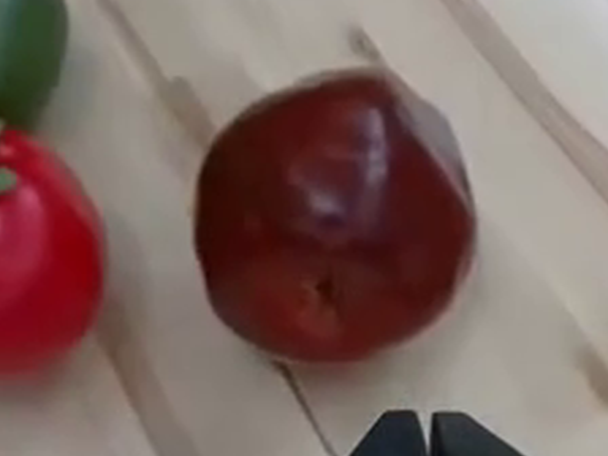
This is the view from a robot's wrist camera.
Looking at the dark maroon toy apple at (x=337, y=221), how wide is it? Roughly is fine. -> 7 centimeters.
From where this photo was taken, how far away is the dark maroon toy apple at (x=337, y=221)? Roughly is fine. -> 21 centimeters.
